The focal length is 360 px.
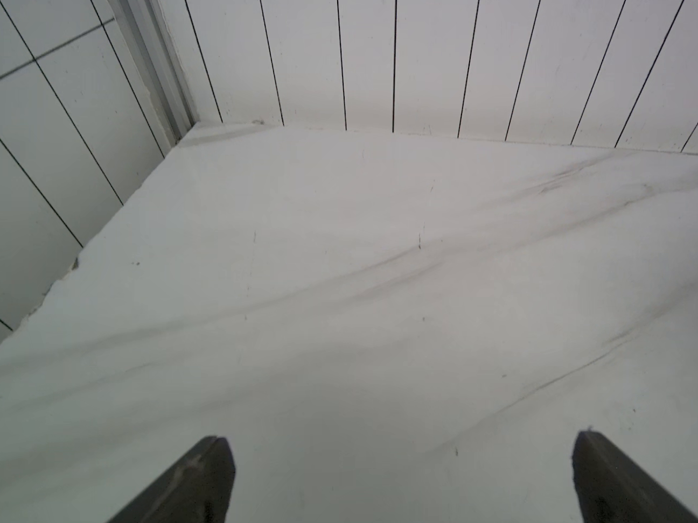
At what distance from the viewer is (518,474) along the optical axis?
18.1 cm

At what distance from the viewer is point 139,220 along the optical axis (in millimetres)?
330

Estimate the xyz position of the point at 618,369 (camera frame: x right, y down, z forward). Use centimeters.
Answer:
(16.6, 6.2, 20.8)

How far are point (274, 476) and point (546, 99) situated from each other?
0.394 metres

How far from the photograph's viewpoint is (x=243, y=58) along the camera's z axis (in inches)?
15.49

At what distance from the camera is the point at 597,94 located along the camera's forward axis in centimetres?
33.9

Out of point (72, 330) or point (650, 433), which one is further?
point (72, 330)

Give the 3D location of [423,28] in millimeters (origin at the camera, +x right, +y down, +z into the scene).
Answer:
(74, -215, 340)

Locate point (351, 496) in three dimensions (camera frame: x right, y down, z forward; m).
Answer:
(0.003, 0.107, 0.184)

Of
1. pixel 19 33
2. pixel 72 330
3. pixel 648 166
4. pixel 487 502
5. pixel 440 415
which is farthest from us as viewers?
pixel 648 166

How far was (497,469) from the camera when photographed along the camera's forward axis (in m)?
0.184

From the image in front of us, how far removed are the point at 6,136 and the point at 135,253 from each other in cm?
12.6

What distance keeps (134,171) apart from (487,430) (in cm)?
41.2

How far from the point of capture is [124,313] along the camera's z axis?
0.264 metres

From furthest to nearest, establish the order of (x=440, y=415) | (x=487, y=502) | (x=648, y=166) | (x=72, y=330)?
(x=648, y=166) → (x=72, y=330) → (x=440, y=415) → (x=487, y=502)

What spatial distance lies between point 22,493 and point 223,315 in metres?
0.116

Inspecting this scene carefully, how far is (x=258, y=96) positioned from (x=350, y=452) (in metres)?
0.363

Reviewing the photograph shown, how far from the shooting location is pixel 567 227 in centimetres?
28.8

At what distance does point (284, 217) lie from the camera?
317 mm

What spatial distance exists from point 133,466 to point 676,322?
0.335m

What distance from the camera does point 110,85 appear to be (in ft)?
1.242

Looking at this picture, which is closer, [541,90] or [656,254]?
[656,254]

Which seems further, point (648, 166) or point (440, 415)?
point (648, 166)
